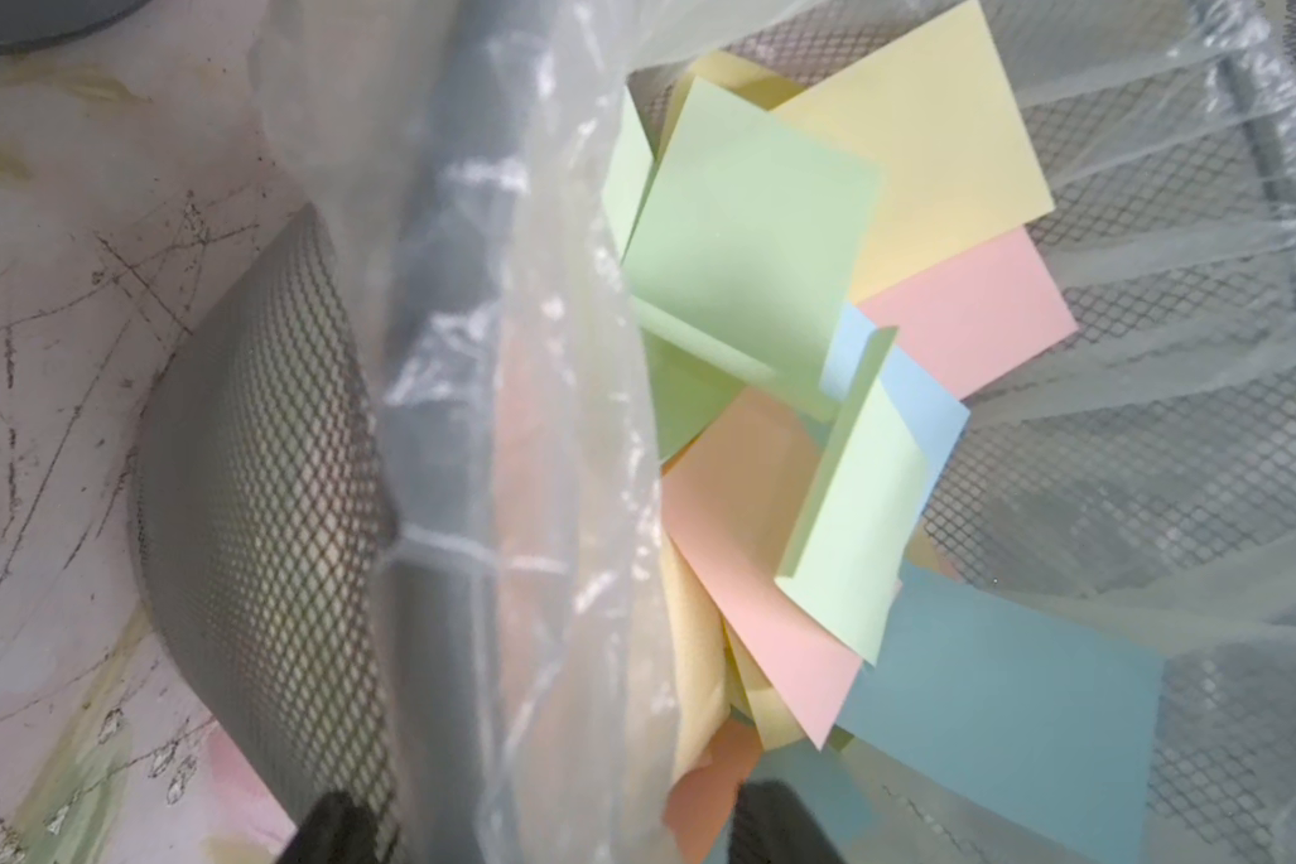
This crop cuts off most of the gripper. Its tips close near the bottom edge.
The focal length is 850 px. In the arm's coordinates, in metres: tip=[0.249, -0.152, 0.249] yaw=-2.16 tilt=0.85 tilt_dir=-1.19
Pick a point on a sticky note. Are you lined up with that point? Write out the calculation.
Sticky note: at (1011, 701)
Spot straight below the gripper: (183, 644)
Offset right in the picture ~ 0.139 m
Offset up in the picture ~ -0.002 m
Picture right, in the arm's axes = (cos(yaw), sin(yaw)) = (cos(-2.16), sin(-2.16)) = (-0.556, -0.831)
Picture up, in the arm's axes = (-sin(yaw), cos(yaw)) = (0.831, -0.556)
Move = offset right * picture right + offset up * picture up = 0.139 * (-0.556, -0.831) + (-0.002) * (0.831, -0.556) = (-0.079, -0.114) m
Target = tip + move = (0.249, -0.152) + (-0.079, -0.114) = (0.170, -0.266) m
Length of the move = sqrt((-0.079)**2 + (-0.114)**2) = 0.139 m
Lined up (within 0.02 m)? 0.139 >= 0.02, so no
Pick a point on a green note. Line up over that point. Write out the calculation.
Green note: at (860, 517)
Spot straight below the gripper: (183, 644)
Offset right in the picture ~ 0.094 m
Offset up in the picture ~ 0.035 m
Picture right, in the arm's axes = (cos(yaw), sin(yaw)) = (cos(-2.16), sin(-2.16)) = (-0.556, -0.831)
Picture up, in the arm's axes = (-sin(yaw), cos(yaw)) = (0.831, -0.556)
Move = offset right * picture right + offset up * picture up = 0.094 * (-0.556, -0.831) + 0.035 * (0.831, -0.556) = (-0.023, -0.098) m
Target = tip + move = (0.249, -0.152) + (-0.023, -0.098) = (0.226, -0.250) m
Length of the move = sqrt((-0.023)**2 + (-0.098)**2) = 0.101 m
Lined up to begin with (within 0.02 m)? 0.101 >= 0.02, so no
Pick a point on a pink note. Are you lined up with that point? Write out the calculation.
Pink note: at (977, 313)
Spot straight below the gripper: (183, 644)
Offset right in the picture ~ 0.143 m
Offset up in the picture ~ 0.083 m
Picture right, in the arm's axes = (cos(yaw), sin(yaw)) = (cos(-2.16), sin(-2.16)) = (-0.556, -0.831)
Picture up, in the arm's axes = (-sin(yaw), cos(yaw)) = (0.831, -0.556)
Move = offset right * picture right + offset up * picture up = 0.143 * (-0.556, -0.831) + 0.083 * (0.831, -0.556) = (-0.011, -0.165) m
Target = tip + move = (0.249, -0.152) + (-0.011, -0.165) = (0.238, -0.317) m
Length of the move = sqrt((-0.011)**2 + (-0.165)**2) = 0.165 m
Lined up (within 0.02 m)? 0.165 >= 0.02, so no
